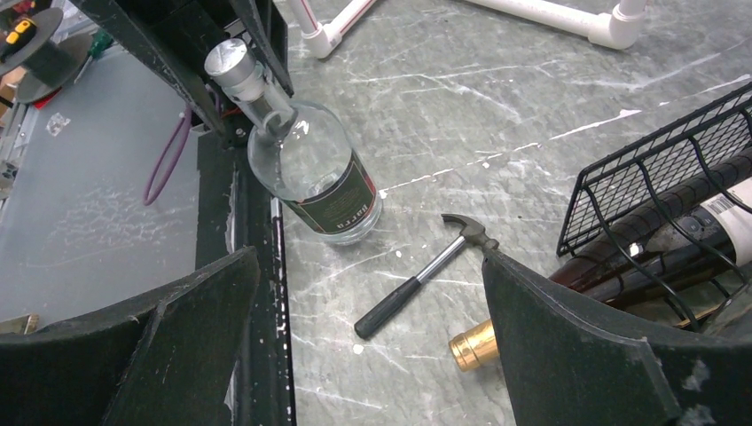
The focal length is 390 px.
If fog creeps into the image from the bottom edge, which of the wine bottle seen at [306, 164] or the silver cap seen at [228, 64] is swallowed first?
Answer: the wine bottle
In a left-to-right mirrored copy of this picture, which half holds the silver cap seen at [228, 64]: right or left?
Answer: right
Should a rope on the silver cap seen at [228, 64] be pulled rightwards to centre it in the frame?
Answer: yes
